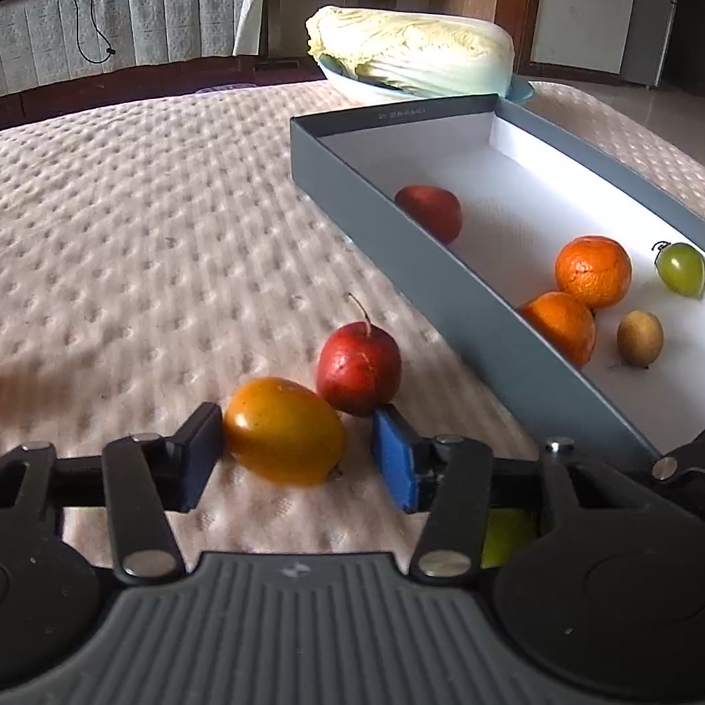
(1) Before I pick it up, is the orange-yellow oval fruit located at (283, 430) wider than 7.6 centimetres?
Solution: nope
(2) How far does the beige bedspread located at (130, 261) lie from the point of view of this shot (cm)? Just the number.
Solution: 24.7
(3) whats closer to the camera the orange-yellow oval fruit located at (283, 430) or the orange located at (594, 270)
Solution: orange-yellow oval fruit
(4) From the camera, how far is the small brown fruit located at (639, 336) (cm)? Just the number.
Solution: 17.8
